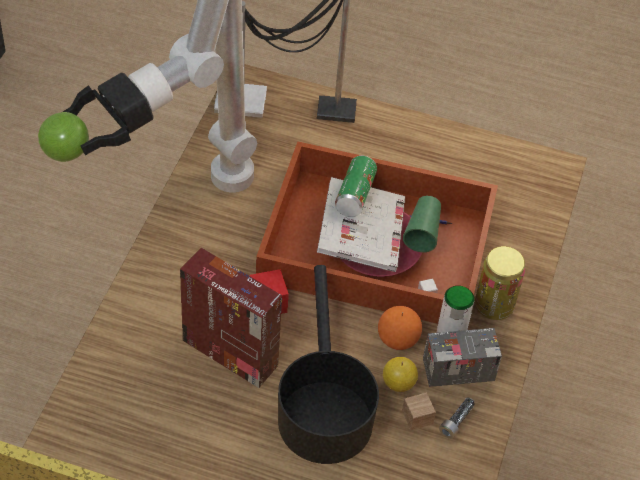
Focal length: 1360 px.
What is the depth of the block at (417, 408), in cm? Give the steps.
Actual size ≈ 5.4 cm
Edge pixels: (414, 396), (423, 426)
Apparent size = √((423 − 414)² + (426 − 396)²) = 31 px
Depth = focal length × actual size / apparent size = 1360 × 5.4 / 31 = 236.9 cm
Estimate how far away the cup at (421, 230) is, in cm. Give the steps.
Actual size ≈ 10.7 cm
Edge pixels: (418, 251), (426, 196)
Apparent size = √((426 − 418)² + (251 − 196)²) = 56 px
Depth = focal length × actual size / apparent size = 1360 × 10.7 / 56 = 259.9 cm
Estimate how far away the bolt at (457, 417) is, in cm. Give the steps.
Actual size ≈ 8.2 cm
Edge pixels: (443, 435), (472, 399)
Apparent size = √((472 − 443)² + (435 − 399)²) = 46 px
Depth = focal length × actual size / apparent size = 1360 × 8.2 / 46 = 242.4 cm
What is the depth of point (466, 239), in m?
2.63
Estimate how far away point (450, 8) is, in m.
4.09
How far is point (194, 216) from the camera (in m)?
2.63
